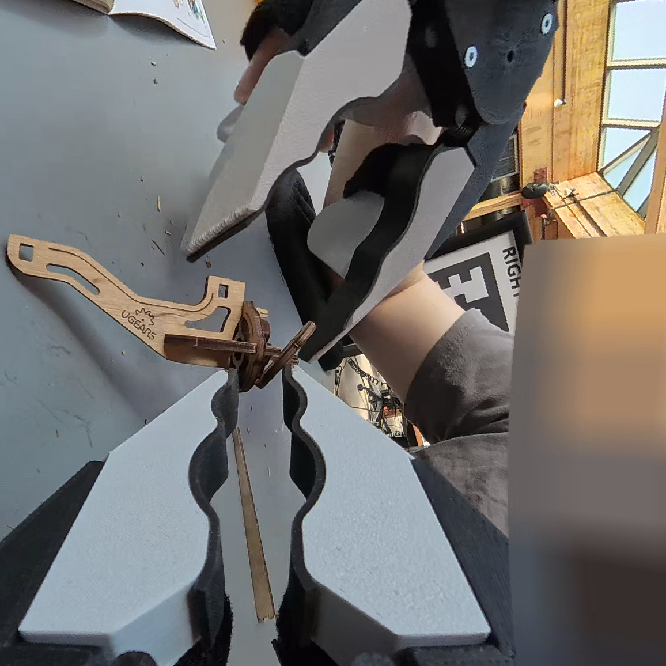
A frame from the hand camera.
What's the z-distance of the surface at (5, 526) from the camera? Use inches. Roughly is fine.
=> About 4 inches.
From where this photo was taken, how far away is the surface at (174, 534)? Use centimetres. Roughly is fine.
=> About 7 centimetres.
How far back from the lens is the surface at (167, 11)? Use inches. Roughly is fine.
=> About 10 inches.
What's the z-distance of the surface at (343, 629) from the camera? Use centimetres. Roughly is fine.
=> About 6 centimetres.
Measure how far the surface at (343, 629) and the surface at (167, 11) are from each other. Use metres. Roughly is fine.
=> About 0.30 metres.
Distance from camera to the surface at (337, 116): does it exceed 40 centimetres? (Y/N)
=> N.
